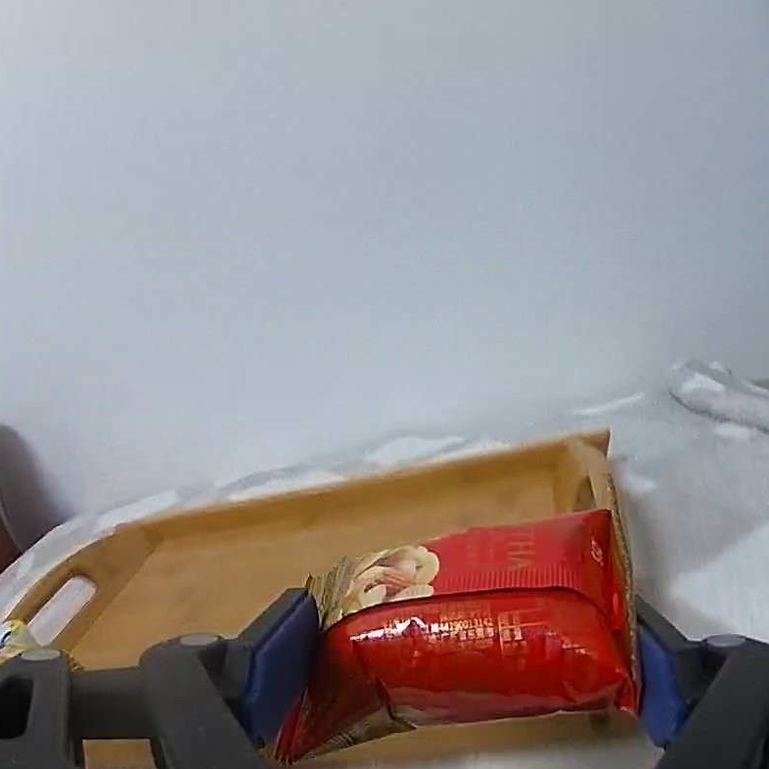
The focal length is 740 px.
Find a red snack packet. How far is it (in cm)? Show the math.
Location: (513, 618)
Opposite edges: (317, 653), (628, 609)
Size in the image = sqrt((628 - 317)**2 + (653 - 609)**2) = 314 px
Physical size ~ 5.7 cm
Distance = focal length * physical size / size in the image = 740 * 5.7 / 314 = 13.4 cm
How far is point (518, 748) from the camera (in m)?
0.258
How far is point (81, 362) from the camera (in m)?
0.712
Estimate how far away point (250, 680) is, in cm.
9.9
